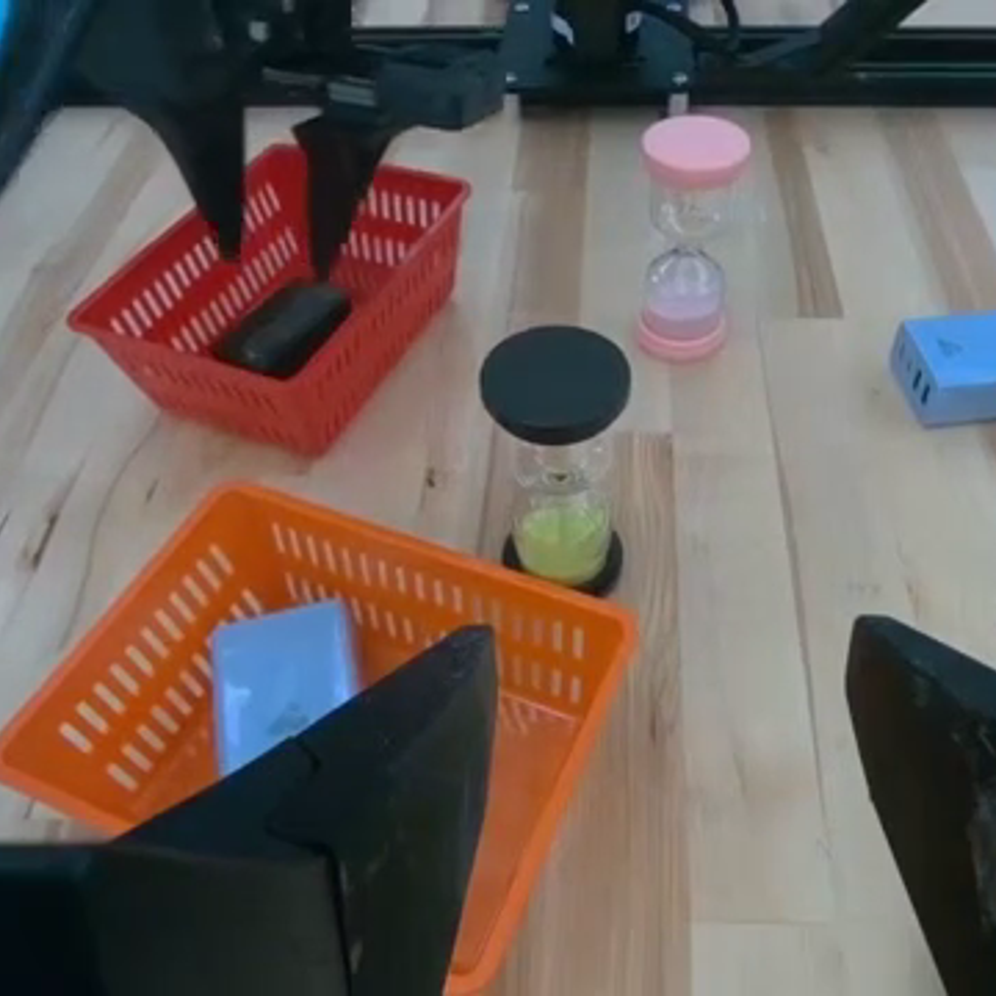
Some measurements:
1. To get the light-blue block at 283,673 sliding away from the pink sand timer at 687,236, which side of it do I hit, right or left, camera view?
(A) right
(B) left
(A) right
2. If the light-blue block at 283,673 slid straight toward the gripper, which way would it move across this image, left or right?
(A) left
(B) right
(B) right
